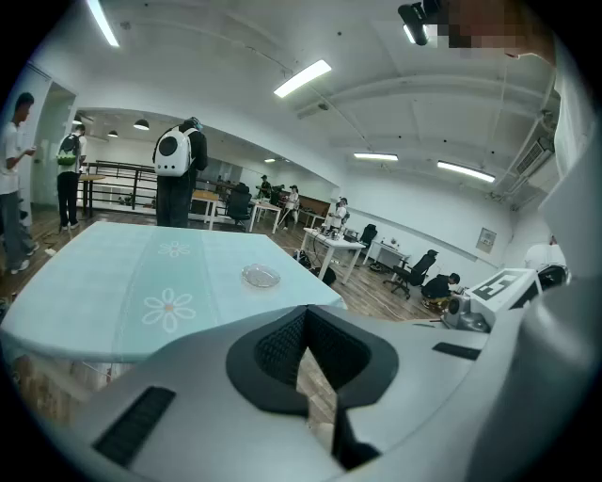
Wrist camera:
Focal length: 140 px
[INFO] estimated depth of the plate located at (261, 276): 57.3 cm
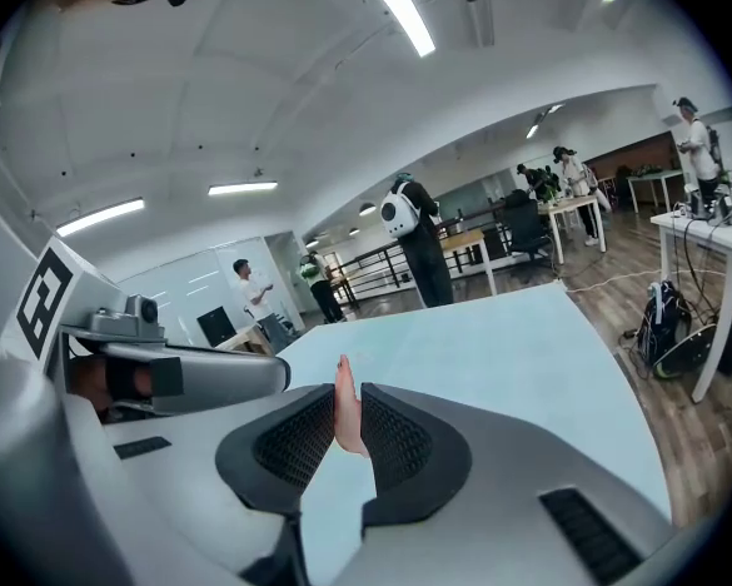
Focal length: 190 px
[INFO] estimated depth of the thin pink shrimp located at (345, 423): 9.7 cm
